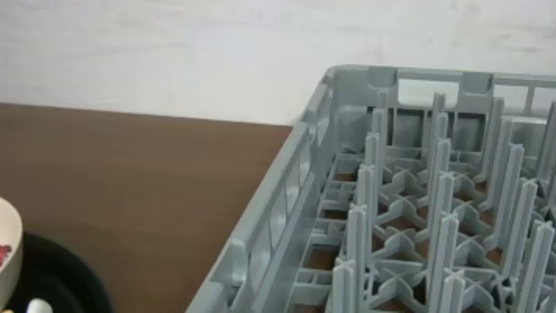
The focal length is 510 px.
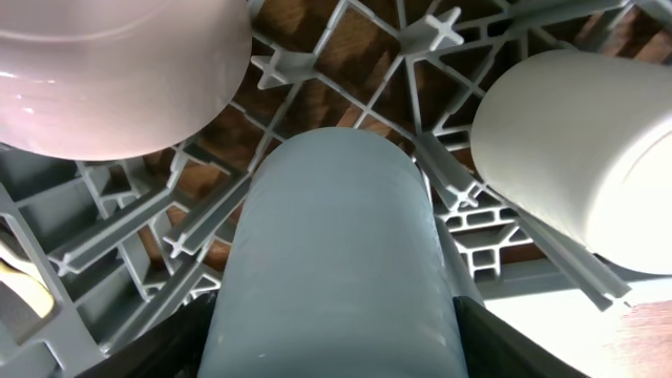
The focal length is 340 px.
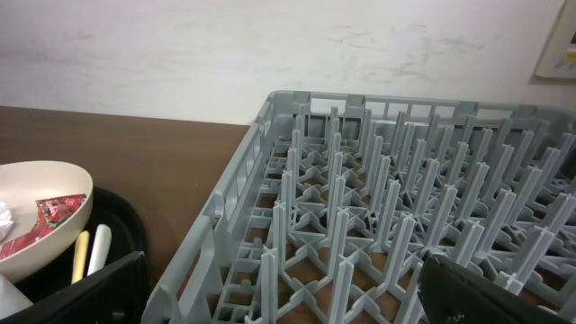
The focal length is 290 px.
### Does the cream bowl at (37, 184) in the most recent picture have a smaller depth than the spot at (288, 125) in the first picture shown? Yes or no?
Yes.

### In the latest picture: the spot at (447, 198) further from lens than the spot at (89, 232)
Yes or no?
No.

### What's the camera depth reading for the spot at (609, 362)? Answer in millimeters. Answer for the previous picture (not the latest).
247

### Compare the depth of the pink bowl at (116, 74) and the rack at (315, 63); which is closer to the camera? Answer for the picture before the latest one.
pink bowl

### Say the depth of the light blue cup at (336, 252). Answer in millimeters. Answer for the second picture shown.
77

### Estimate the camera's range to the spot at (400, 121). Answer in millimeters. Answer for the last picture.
506

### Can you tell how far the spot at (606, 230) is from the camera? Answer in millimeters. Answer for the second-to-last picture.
104

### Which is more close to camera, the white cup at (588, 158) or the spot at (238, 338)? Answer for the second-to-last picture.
spot at (238, 338)

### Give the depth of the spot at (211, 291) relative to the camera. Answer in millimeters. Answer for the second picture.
244

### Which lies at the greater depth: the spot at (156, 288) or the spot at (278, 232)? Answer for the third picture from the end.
spot at (156, 288)

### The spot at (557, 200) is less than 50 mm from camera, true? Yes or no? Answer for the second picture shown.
No.

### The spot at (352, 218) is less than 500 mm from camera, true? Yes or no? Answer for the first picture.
Yes.

